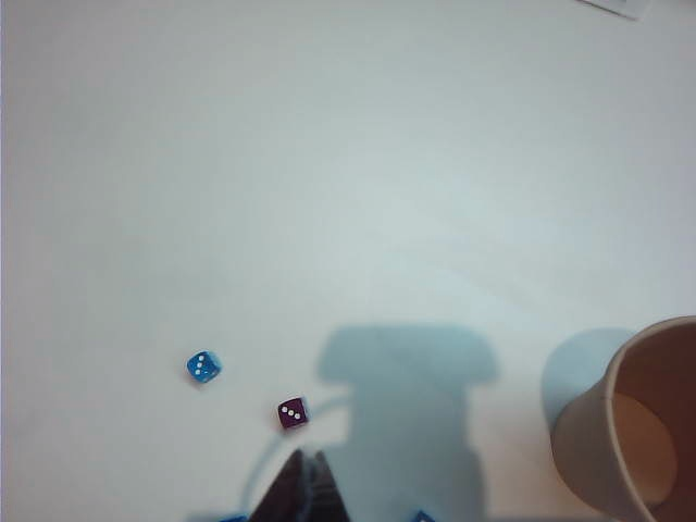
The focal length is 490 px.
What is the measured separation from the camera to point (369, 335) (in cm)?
25.9

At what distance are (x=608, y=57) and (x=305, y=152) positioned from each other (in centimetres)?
20.4

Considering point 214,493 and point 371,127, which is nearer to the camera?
point 214,493

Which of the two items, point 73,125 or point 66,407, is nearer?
point 66,407

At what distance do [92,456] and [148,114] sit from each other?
21.0 centimetres

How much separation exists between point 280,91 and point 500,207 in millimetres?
162

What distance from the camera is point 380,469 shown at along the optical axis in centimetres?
23.4

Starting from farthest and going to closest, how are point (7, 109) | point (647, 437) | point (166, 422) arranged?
point (7, 109)
point (166, 422)
point (647, 437)

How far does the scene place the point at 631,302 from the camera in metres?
0.256

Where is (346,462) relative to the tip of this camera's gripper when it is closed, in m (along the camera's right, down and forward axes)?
(0.005, 0.060, 0.140)

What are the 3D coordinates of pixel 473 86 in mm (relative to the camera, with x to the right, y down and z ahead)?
(76, -110, 317)

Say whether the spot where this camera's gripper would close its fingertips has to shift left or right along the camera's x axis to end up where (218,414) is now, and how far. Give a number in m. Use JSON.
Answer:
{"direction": "left", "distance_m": 0.059}

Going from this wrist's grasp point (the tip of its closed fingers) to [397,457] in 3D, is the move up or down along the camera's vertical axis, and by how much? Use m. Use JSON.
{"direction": "down", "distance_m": 0.057}

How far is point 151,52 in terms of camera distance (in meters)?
0.350

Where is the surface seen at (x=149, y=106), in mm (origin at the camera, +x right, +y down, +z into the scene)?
(-136, -102, 331)

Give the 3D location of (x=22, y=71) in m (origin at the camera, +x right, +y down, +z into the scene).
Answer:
(-0.237, -0.134, 0.353)

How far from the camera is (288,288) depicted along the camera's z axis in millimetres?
272

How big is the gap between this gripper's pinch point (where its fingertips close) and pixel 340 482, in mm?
153

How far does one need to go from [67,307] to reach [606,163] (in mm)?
317

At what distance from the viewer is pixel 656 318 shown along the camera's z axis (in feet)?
0.826

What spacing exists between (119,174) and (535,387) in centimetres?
27.1

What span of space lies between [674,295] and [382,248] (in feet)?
0.501

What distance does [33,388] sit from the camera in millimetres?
261

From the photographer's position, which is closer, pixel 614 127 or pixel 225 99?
pixel 614 127

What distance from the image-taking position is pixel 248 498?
0.233m

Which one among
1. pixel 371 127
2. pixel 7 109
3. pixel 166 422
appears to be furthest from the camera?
pixel 7 109

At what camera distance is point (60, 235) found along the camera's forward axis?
29.7cm
